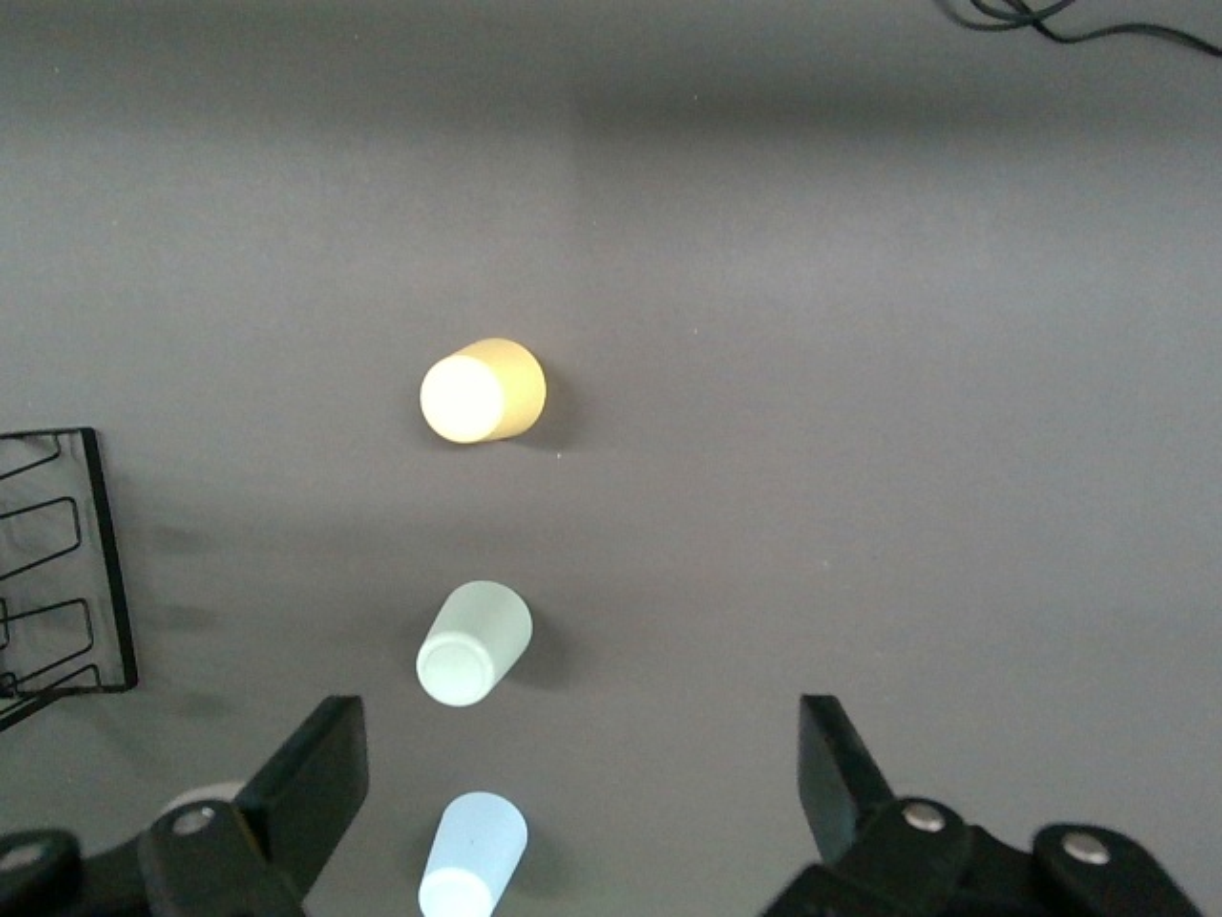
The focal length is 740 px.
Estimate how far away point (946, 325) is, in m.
0.54
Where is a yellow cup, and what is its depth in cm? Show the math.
Position in the image: (485, 392)
Opposite edges: (467, 347), (498, 437)
Apparent size = √((498 - 467)² + (437 - 347)²) = 95 px
True size ≈ 6.4 cm
Depth = focal length × true size / apparent size = 740 × 6.4 / 95 = 49.9 cm
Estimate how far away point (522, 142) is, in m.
0.54
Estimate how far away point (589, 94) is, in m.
0.53
